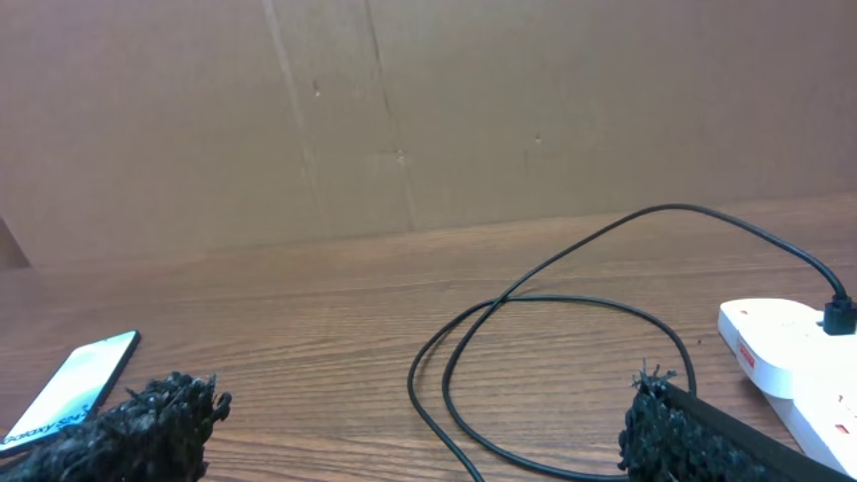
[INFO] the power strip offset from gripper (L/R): Right: 22 cm
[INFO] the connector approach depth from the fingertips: 14 cm
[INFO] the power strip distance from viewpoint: 26 cm
